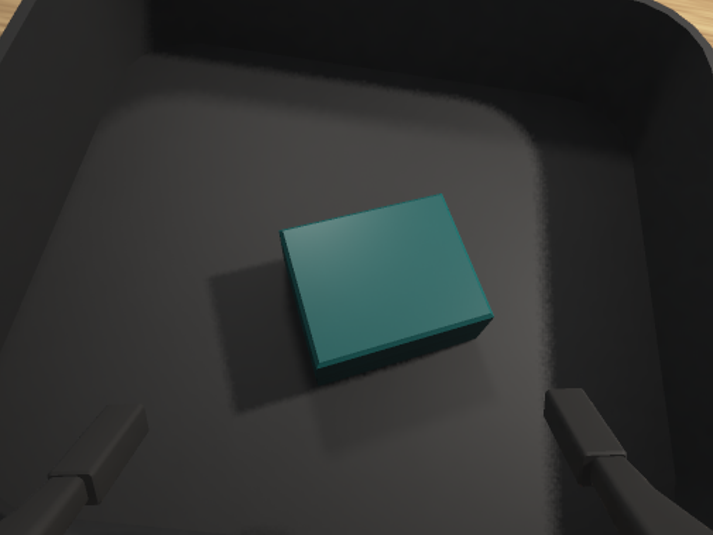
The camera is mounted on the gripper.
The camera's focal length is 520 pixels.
the block at (383, 287) distance from viewpoint (m) ... 0.19
camera range to point (664, 85) (m) ... 0.23
range to point (644, 270) (m) ... 0.23
range to the bin at (316, 112) (m) ... 0.26
more distant: point (6, 295) or point (284, 99) ... point (284, 99)
